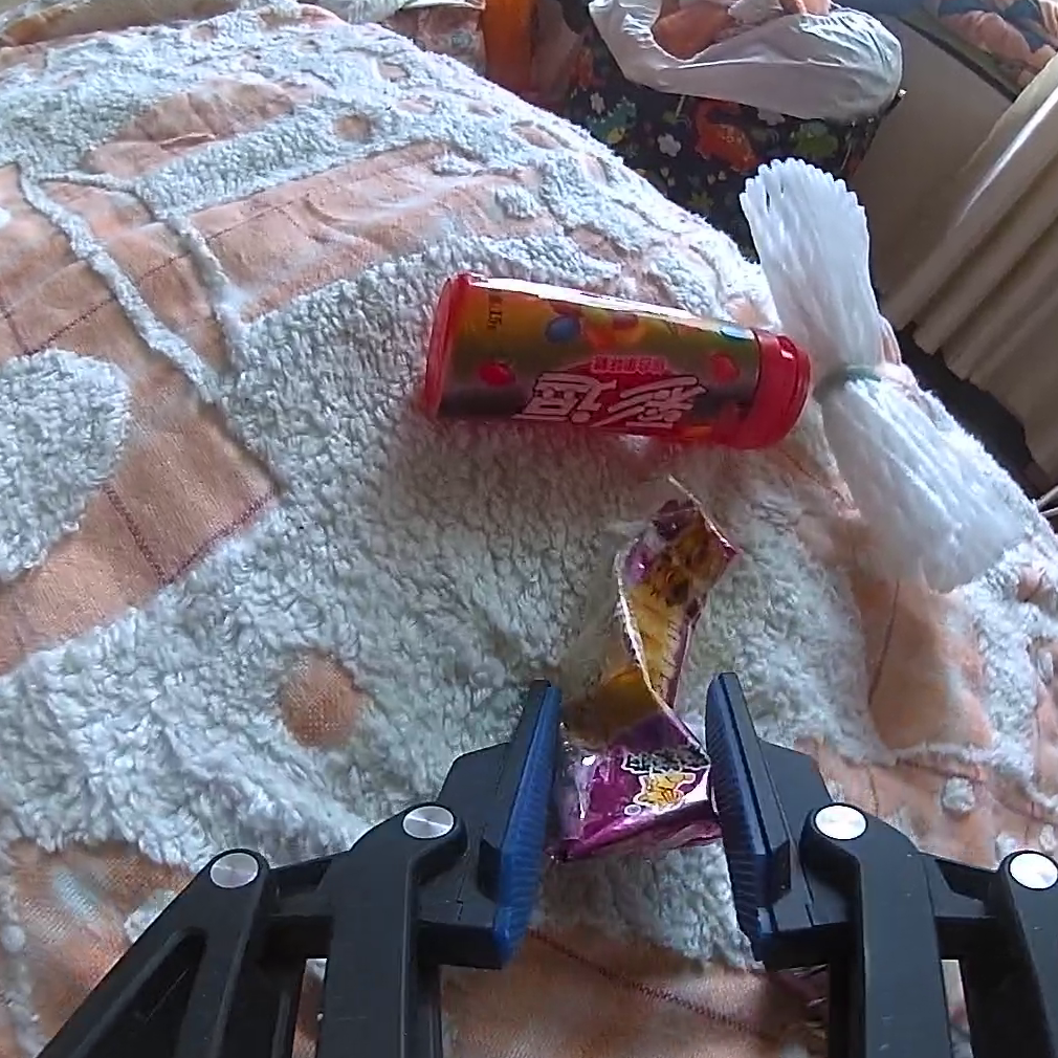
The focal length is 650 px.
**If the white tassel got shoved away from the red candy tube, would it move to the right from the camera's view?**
Yes.

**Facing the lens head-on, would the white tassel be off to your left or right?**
Left.

